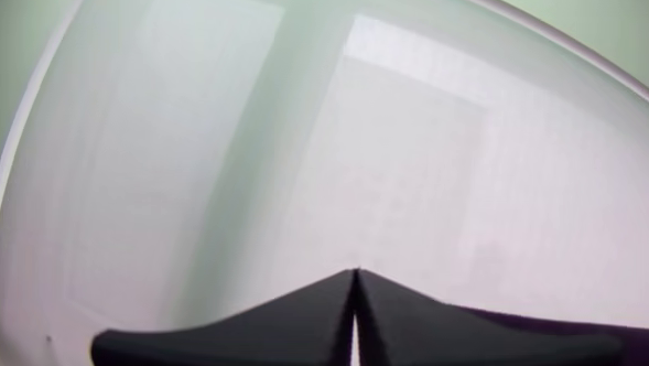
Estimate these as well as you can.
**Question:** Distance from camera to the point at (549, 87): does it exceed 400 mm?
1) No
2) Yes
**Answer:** 2) Yes

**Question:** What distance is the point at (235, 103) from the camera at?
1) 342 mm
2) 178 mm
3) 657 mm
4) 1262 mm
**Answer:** 3) 657 mm

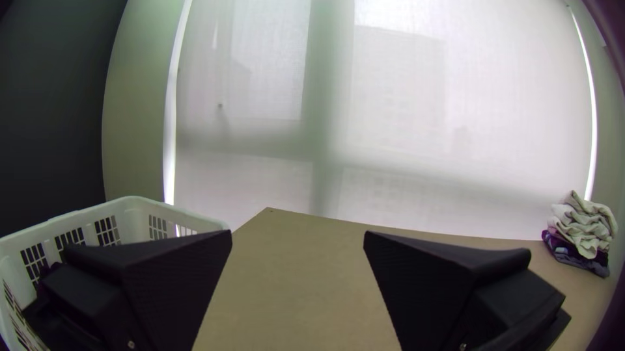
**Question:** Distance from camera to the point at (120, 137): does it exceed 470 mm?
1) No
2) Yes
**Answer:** 2) Yes

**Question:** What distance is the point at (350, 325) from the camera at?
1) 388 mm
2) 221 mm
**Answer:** 2) 221 mm

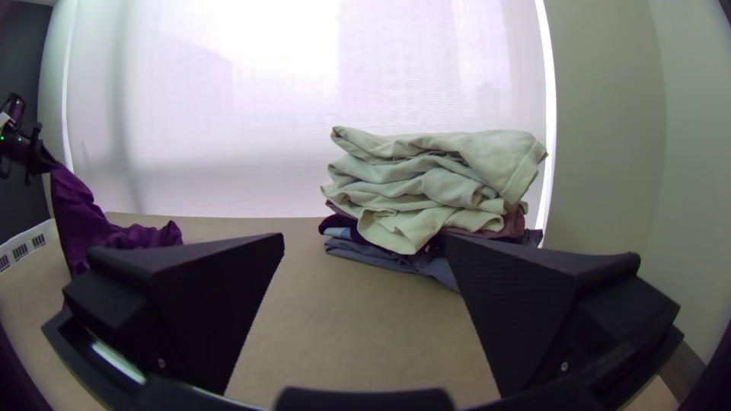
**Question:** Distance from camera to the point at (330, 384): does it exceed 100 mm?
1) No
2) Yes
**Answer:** 2) Yes

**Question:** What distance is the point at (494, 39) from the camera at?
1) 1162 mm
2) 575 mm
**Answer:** 2) 575 mm

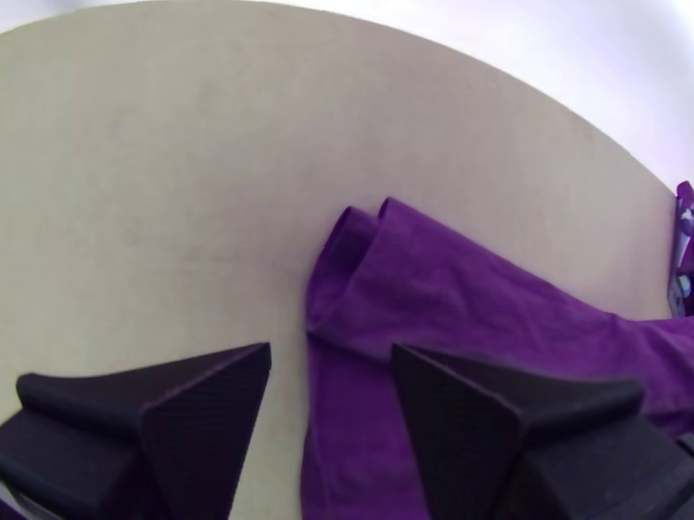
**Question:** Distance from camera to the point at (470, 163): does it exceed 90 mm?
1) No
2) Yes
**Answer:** 2) Yes

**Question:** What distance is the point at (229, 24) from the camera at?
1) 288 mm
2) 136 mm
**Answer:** 2) 136 mm

